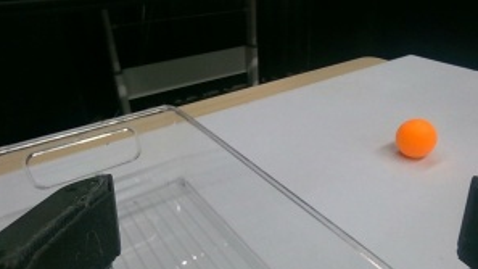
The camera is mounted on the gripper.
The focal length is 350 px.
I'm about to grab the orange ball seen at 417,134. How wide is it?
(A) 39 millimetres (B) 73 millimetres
(A) 39 millimetres
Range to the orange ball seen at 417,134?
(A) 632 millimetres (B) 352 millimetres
(B) 352 millimetres
